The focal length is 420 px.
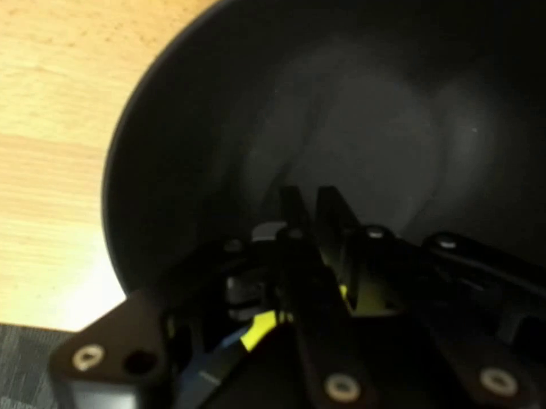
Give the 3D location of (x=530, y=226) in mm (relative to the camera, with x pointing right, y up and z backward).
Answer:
(103, -9, -174)

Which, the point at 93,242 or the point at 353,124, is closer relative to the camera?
the point at 353,124

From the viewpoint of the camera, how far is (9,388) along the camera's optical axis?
5.442 ft

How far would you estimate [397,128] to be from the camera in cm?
18.6

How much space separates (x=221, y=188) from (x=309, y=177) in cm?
4.2

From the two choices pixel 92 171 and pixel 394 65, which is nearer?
pixel 394 65

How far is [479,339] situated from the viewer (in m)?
0.081

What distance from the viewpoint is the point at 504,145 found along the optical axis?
0.572 ft

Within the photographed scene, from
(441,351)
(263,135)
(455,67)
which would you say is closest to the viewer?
(441,351)

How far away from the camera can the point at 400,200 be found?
202mm

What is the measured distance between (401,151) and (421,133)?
0.036 ft

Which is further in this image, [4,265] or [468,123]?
[4,265]

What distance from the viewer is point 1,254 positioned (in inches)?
8.54

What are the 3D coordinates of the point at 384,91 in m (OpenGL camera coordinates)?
(0.046, 0.047, -0.175)

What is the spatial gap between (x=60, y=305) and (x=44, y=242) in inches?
1.75

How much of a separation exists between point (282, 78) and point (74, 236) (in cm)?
13.4

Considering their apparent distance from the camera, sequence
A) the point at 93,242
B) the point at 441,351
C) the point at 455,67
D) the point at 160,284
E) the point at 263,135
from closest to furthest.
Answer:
the point at 441,351
the point at 160,284
the point at 455,67
the point at 263,135
the point at 93,242

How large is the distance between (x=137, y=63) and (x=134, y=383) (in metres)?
0.134

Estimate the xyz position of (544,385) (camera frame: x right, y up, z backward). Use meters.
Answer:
(0.048, -0.032, -0.077)

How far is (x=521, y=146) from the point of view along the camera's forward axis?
0.170m

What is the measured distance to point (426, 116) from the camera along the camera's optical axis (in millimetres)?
181

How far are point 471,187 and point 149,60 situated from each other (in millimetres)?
148

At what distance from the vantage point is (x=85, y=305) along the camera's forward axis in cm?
23.4
